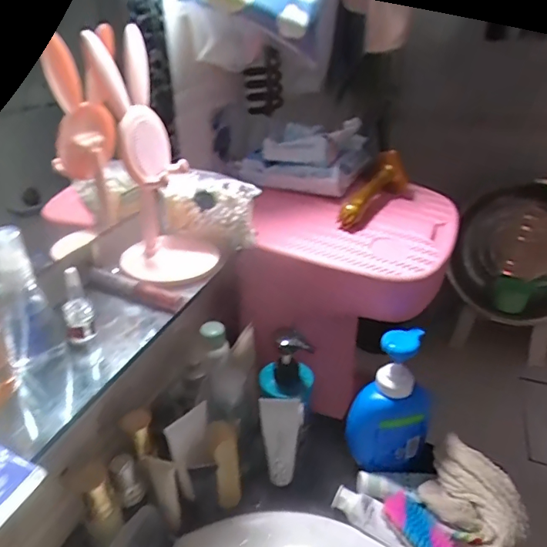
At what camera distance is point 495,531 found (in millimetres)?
538

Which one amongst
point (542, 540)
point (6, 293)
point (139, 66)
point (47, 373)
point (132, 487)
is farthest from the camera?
point (542, 540)

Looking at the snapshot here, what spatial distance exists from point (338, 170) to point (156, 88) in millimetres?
287

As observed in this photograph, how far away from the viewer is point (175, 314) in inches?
17.05

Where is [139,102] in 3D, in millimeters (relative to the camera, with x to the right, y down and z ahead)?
(-126, -162, 454)

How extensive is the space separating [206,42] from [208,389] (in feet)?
1.426

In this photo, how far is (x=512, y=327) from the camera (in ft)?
7.139

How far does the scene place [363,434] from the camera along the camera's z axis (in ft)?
2.096

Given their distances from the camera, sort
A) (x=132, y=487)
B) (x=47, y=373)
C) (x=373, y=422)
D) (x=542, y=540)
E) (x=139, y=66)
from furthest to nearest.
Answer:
(x=542, y=540), (x=373, y=422), (x=132, y=487), (x=139, y=66), (x=47, y=373)

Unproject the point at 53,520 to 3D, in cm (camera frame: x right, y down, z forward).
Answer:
(-22.6, 25.4, 49.4)

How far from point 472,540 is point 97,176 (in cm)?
57.4

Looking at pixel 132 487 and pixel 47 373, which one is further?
pixel 132 487

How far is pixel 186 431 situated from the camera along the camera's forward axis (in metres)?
0.565

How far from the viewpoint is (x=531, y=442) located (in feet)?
5.917

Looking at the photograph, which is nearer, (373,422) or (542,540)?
(373,422)

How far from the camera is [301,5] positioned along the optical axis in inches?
21.43

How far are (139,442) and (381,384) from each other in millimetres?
303

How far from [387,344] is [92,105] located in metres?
0.421

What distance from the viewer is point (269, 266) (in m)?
0.647

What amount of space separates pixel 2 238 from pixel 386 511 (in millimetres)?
532

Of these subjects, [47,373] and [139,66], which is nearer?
[47,373]

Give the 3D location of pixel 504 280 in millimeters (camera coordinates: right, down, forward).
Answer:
(1019, 32, 2119)

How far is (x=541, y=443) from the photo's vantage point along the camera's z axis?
1.807 m
